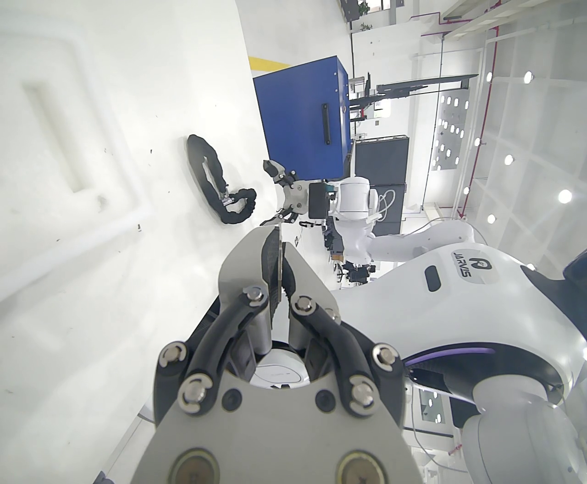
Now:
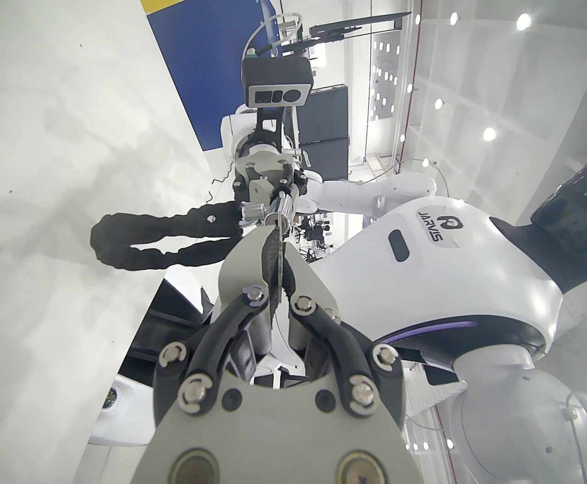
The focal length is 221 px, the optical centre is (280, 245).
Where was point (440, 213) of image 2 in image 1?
[473, 255]
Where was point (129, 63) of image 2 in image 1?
[239, 119]
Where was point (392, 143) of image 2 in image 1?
[454, 194]
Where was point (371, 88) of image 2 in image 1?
[435, 139]
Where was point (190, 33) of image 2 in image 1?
[279, 95]
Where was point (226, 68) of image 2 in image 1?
[303, 123]
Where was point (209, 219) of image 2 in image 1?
moved
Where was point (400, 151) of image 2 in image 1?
[462, 204]
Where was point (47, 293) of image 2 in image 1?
[171, 260]
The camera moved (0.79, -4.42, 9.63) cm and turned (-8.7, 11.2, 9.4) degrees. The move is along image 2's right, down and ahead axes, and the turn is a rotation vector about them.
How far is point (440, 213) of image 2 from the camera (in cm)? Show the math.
In image 1: (473, 255)
Lens distortion: too large to triangulate
Depth ≈ 34.0 cm
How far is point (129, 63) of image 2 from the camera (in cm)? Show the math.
In image 1: (239, 119)
Lens distortion: too large to triangulate
Depth ≈ 35.7 cm
